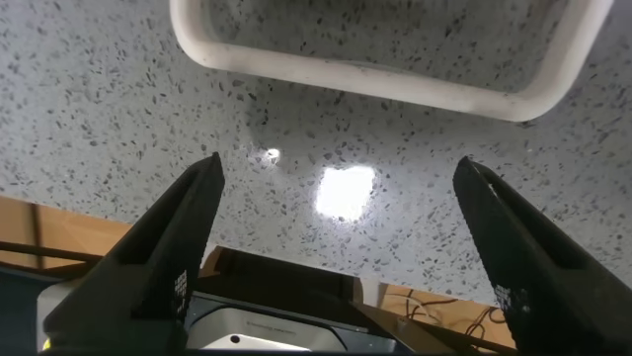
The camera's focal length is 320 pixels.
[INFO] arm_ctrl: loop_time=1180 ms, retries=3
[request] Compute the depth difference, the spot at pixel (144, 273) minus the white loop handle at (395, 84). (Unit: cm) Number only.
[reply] -4.4
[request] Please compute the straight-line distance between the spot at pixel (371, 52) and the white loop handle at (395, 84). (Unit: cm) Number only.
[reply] 3.7
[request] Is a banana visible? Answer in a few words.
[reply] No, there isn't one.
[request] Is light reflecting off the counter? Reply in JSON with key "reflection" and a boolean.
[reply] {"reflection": true}
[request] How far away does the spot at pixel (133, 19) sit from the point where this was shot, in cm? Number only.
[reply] 14.7
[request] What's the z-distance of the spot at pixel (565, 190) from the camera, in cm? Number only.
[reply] 16.5
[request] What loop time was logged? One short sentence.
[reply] The logged loop time was 1180 ms.
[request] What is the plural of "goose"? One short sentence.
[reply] The plural of "goose" is "geese".
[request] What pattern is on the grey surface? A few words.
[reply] Dark speckles
